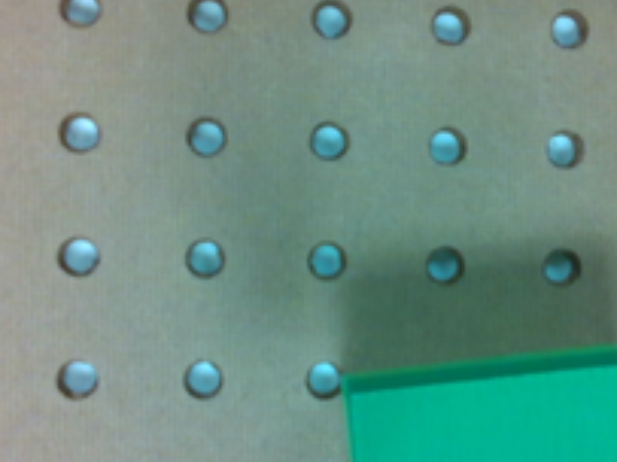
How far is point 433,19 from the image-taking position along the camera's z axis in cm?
19.7

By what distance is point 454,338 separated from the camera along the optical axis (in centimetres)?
19.6

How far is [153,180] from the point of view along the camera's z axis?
19.5 centimetres

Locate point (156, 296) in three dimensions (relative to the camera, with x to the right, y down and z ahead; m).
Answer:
(-0.031, 0.014, 0.195)

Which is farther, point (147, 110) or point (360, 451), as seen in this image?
point (147, 110)

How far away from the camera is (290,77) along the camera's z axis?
19.6cm

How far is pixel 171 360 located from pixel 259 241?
31 mm

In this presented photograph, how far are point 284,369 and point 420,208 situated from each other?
0.146ft

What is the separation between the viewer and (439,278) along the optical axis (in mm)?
199

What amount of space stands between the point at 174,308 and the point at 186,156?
0.103 ft

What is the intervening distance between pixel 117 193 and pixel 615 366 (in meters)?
0.104

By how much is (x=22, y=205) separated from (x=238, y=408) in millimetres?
60

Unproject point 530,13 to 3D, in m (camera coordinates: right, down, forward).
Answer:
(0.047, -0.046, 0.197)

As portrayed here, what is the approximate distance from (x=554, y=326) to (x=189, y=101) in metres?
0.090

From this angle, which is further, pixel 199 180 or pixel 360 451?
pixel 199 180

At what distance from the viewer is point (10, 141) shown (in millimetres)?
195

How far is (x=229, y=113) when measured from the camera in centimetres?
19.6

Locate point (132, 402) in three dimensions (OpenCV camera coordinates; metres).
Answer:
(-0.036, 0.035, 0.195)

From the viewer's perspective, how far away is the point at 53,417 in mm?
195

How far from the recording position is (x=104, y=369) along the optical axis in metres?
0.195
